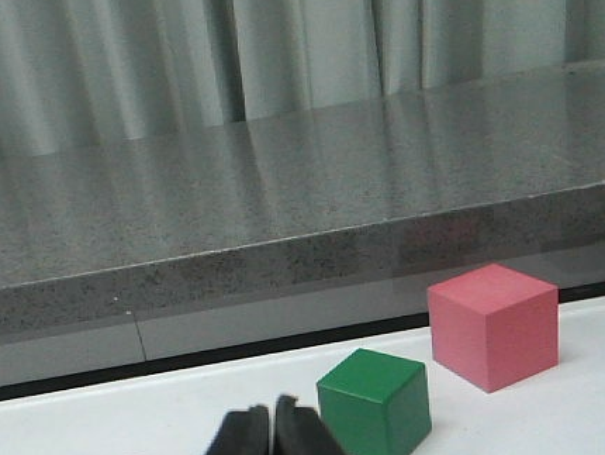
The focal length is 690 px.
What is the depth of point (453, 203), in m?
0.530
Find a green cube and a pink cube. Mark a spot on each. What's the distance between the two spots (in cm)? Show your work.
Green cube: pixel (373, 396), depth ≈ 39.3 cm
Pink cube: pixel (495, 331), depth ≈ 44.4 cm
Difference across the image ≈ 9.2 cm
Depth difference = 44.4 - 39.3 = 5.1 cm
Total distance = √(difference across the image² + depth difference²) = √(9.2² + 5.1²) = 10.5 cm
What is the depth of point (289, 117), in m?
1.070
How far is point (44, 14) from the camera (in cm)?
103.4
